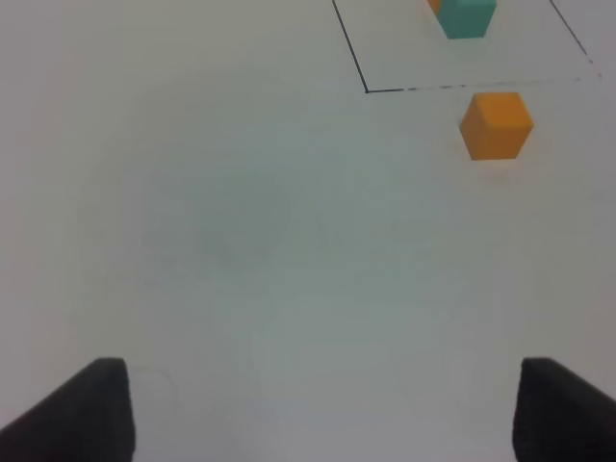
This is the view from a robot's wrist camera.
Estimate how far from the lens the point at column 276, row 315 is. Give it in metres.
0.387 metres

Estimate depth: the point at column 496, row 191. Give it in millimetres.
475 millimetres

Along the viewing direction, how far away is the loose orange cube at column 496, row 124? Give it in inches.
18.3 inches

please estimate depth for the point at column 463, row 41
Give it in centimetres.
59.1 centimetres

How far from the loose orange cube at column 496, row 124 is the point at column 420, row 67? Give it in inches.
5.0 inches

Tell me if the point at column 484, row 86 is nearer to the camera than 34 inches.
yes

